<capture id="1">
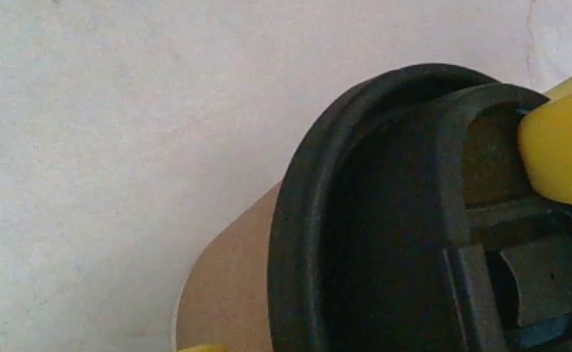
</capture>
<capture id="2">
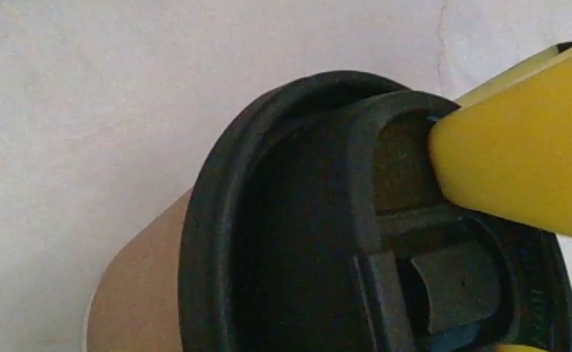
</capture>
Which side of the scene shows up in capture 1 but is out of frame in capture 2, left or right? Left.
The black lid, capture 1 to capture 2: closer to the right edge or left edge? Left edge.
